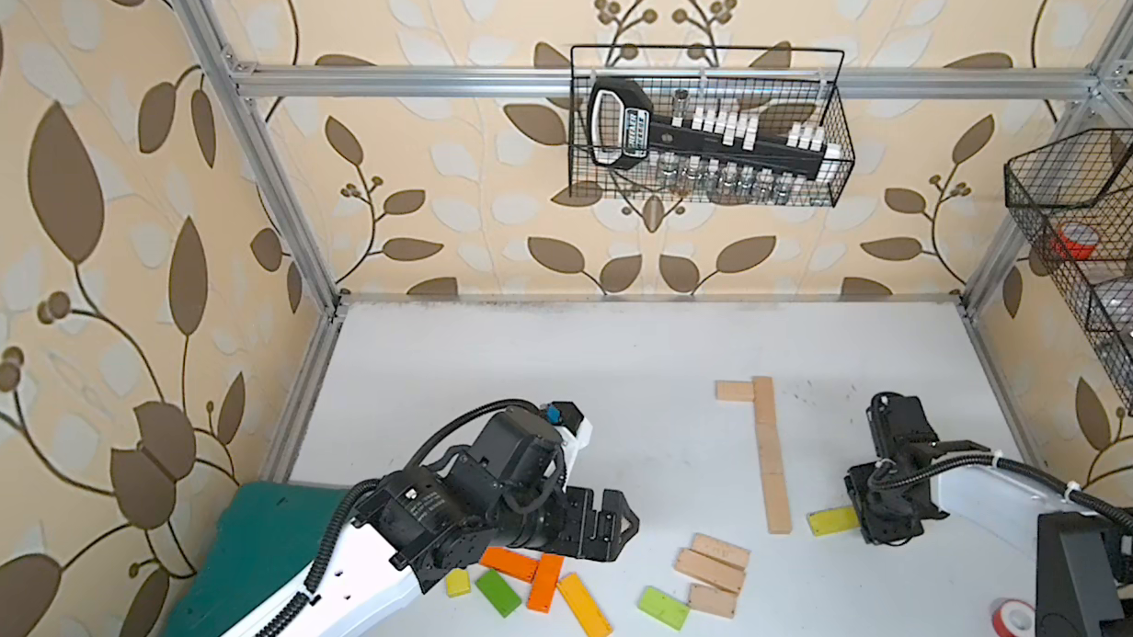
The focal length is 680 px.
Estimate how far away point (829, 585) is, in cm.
90.2
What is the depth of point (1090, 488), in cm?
97.7
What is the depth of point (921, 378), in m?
1.120
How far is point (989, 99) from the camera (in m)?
0.967
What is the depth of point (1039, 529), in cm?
50.1
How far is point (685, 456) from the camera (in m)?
1.020
